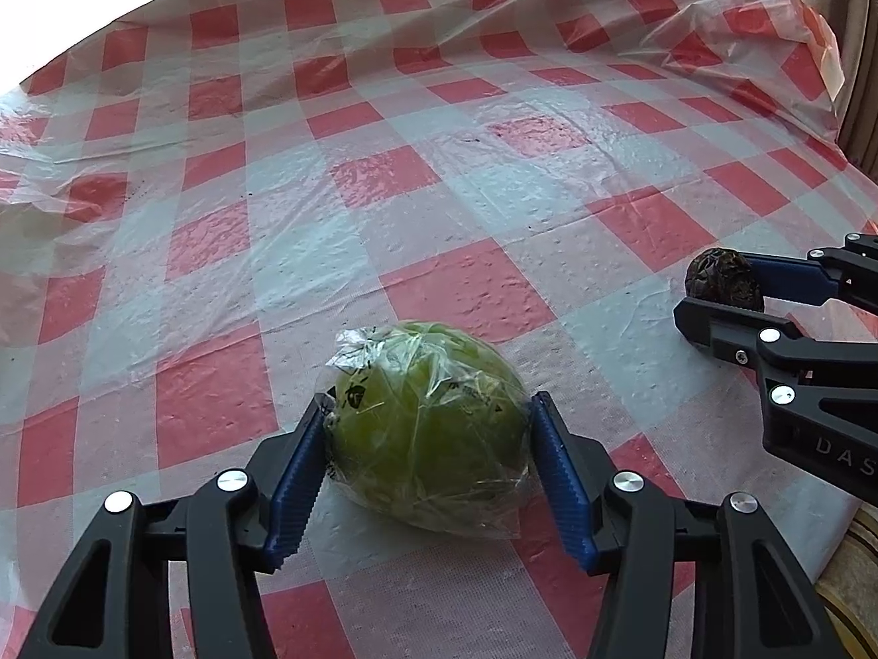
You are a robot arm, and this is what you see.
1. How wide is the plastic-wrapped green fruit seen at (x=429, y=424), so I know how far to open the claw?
To grasp the plastic-wrapped green fruit seen at (x=429, y=424), the gripper must open about 5.2 cm.
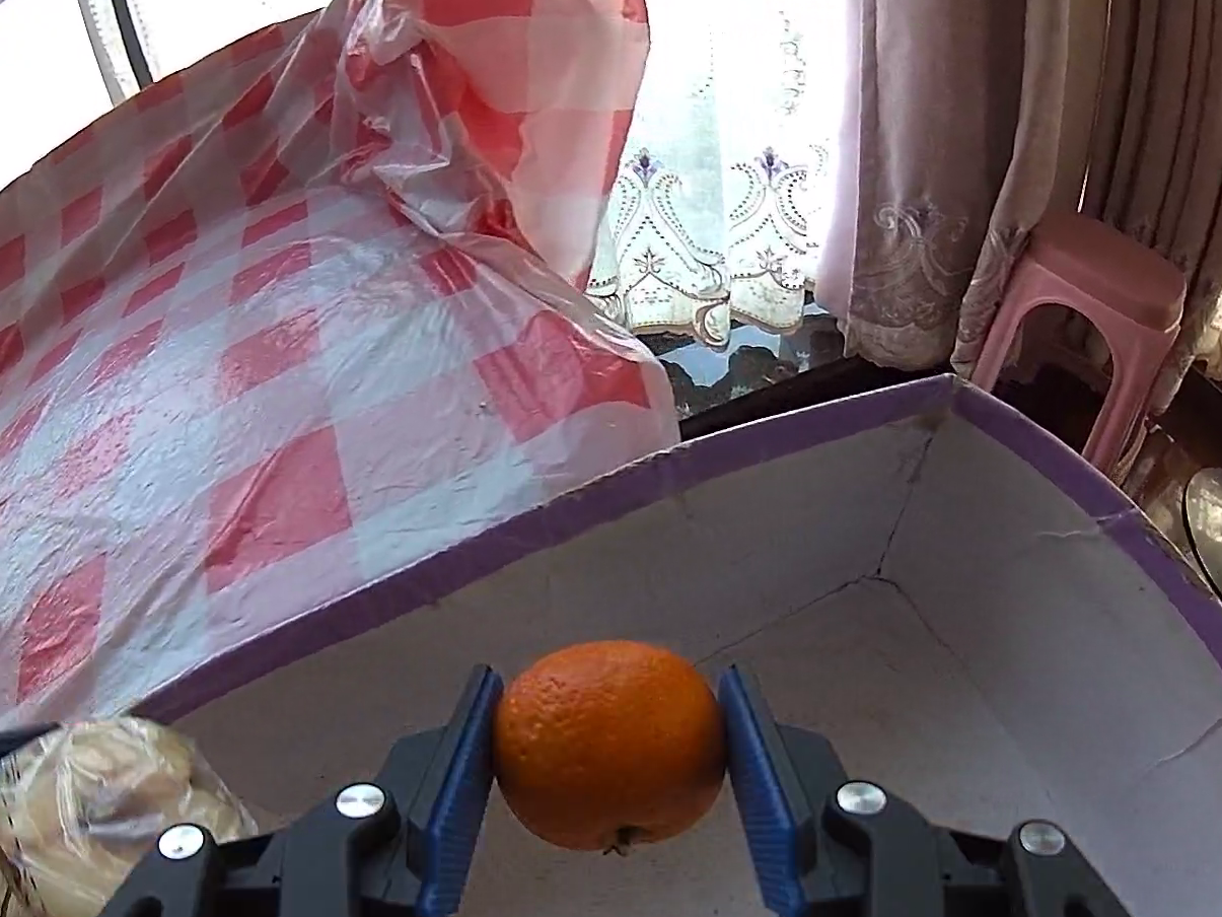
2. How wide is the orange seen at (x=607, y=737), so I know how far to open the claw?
To grasp the orange seen at (x=607, y=737), the gripper must open about 4.0 cm.
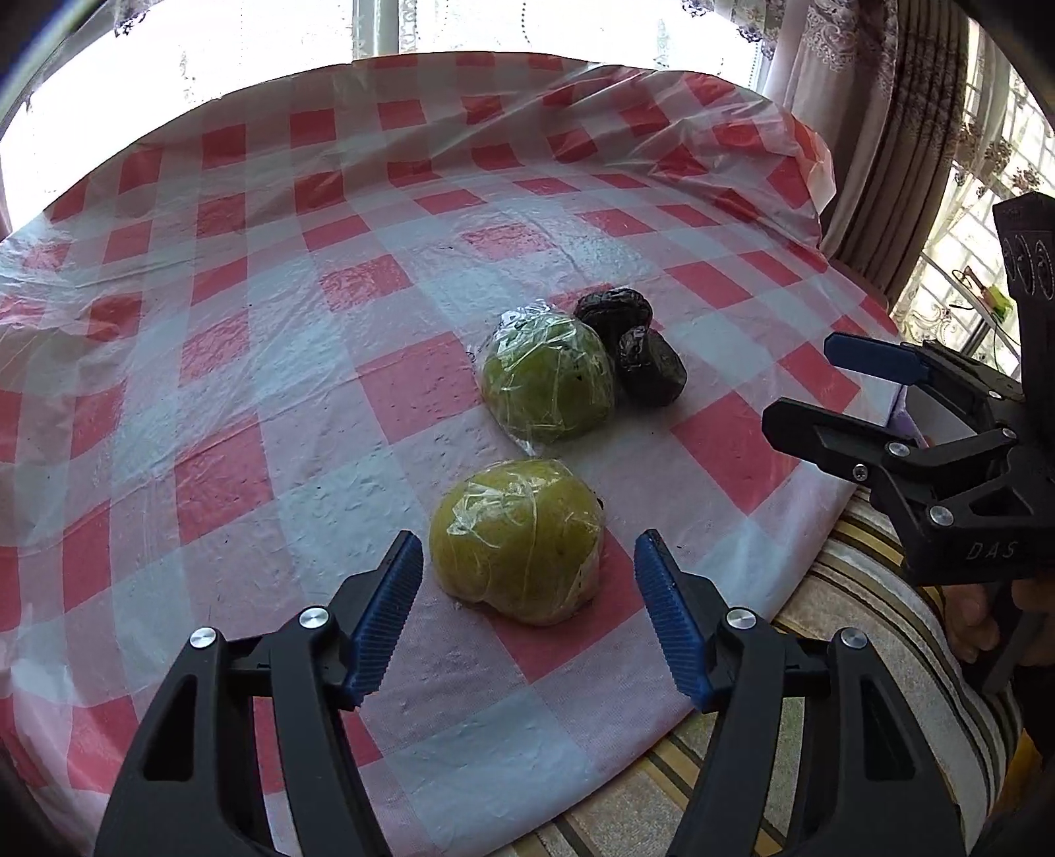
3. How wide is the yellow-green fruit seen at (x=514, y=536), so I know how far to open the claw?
To grasp the yellow-green fruit seen at (x=514, y=536), the gripper must open about 5.7 cm.
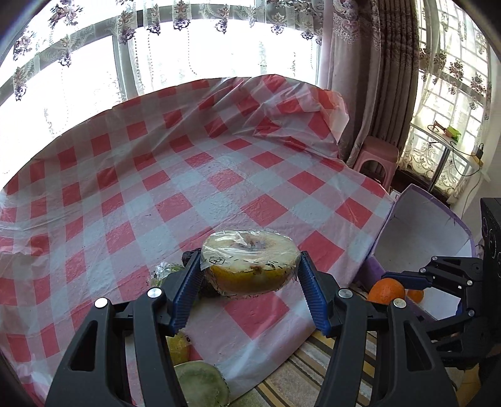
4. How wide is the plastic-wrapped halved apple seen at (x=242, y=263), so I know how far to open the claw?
To grasp the plastic-wrapped halved apple seen at (x=242, y=263), the gripper must open about 5.3 cm.
